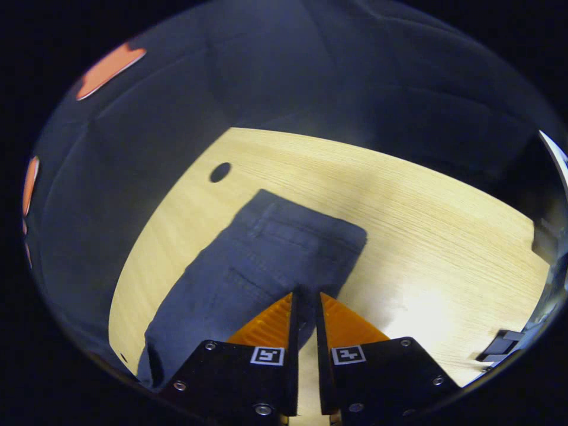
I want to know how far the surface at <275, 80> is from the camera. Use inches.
Roughly 16.0 in.

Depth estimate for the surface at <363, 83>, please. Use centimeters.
Depth: 36.0 cm.

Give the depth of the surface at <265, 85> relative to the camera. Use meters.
About 0.424 m from the camera.

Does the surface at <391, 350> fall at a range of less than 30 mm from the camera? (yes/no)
No.

